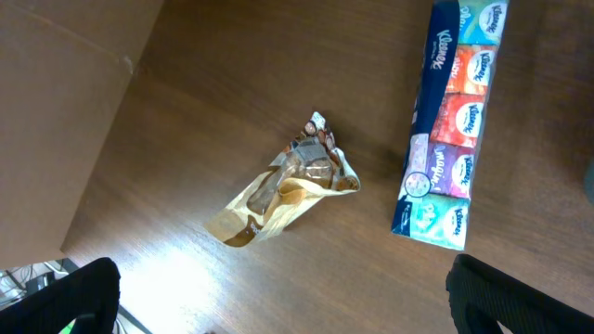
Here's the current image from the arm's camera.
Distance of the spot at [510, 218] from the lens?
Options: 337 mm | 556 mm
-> 337 mm
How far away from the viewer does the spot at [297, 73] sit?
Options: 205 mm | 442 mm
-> 442 mm
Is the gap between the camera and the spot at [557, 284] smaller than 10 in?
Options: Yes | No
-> No
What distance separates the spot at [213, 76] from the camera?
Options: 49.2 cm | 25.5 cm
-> 49.2 cm
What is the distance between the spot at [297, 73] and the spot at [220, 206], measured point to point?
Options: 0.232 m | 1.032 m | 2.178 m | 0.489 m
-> 0.232 m
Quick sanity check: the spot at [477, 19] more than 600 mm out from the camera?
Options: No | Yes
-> No
